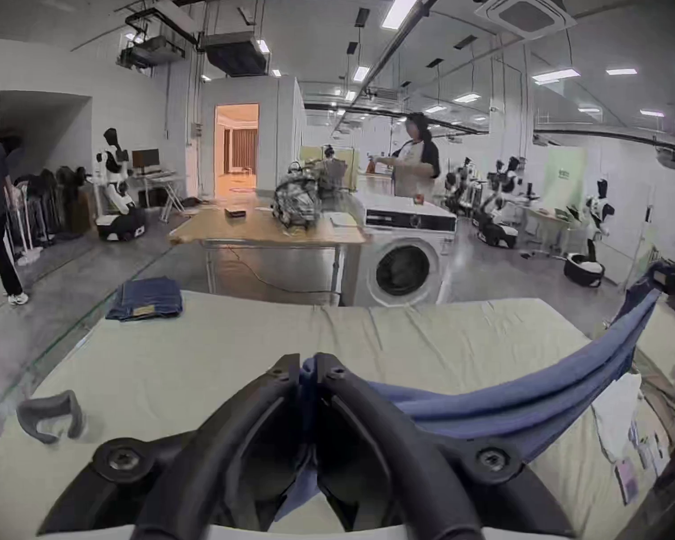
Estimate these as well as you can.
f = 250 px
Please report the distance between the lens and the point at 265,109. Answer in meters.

About 5.009 m

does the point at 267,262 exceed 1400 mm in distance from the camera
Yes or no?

Yes

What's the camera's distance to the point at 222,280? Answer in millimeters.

About 2141 mm

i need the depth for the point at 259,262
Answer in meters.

About 2.588 m

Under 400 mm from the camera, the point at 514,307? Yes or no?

No

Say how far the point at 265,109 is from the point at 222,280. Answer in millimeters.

About 4867 mm

